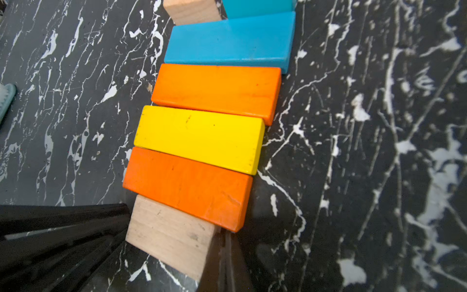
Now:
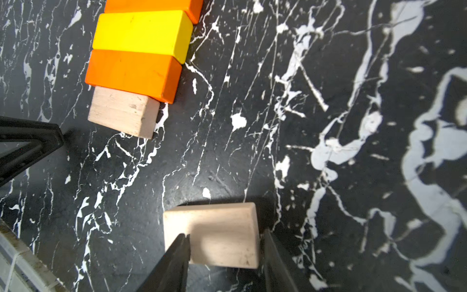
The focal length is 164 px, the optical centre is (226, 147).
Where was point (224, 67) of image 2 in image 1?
[318, 186]
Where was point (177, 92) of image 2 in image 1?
[248, 211]
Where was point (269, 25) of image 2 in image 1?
[382, 140]
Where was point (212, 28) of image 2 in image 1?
[294, 132]
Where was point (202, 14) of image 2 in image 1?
[278, 112]
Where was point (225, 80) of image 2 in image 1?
[322, 205]
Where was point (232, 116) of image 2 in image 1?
[340, 261]
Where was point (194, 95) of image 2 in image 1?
[274, 217]
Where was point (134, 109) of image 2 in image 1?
[195, 241]
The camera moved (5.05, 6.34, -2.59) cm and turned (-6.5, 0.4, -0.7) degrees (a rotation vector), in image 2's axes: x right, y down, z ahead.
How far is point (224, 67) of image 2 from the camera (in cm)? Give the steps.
Match in image 1: (318, 186)
Lens distortion: small, but non-square pixels can throw off triangulation
Depth ≈ 11.6 cm
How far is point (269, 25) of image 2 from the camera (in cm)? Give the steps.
Match in image 1: (382, 140)
Lens distortion: small, but non-square pixels can throw off triangulation
Depth ≈ 10.8 cm
